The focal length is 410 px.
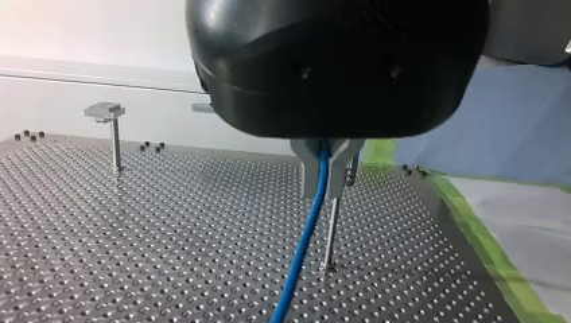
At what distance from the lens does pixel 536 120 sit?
105.7 cm

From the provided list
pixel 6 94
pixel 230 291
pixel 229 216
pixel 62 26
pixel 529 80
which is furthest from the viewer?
pixel 62 26

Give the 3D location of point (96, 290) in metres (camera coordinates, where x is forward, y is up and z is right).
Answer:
(0.404, -0.114, -0.190)

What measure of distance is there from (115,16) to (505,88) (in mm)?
1275

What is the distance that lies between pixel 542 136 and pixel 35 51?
1631 mm

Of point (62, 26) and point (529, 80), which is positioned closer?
point (529, 80)

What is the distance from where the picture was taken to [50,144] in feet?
2.547

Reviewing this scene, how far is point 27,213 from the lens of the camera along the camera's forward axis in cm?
53.0

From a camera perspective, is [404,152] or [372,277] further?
[404,152]

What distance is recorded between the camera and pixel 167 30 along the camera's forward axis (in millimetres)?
1425

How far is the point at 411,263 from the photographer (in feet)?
1.653

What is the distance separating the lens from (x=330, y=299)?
0.428 meters

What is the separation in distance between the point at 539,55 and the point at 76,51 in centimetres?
151.8

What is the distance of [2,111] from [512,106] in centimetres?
150.3

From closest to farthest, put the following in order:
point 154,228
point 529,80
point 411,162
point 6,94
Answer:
1. point 154,228
2. point 411,162
3. point 529,80
4. point 6,94

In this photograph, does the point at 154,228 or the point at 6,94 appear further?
the point at 6,94

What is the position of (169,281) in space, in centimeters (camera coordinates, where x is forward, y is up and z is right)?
(42.5, -11.2, -12.5)

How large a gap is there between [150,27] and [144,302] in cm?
125.8

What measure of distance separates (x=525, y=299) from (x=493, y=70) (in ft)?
3.115

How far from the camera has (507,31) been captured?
4.192 ft

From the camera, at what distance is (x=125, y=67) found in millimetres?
1433

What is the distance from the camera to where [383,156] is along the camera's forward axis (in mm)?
863

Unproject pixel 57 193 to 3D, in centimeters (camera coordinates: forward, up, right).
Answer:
(59.1, -2.7, -33.5)
